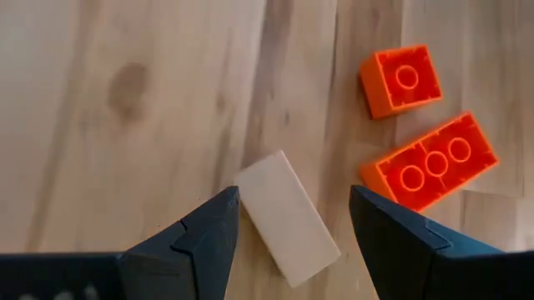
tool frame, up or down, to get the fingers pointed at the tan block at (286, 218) down
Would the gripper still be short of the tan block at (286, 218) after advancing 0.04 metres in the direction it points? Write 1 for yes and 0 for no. 0
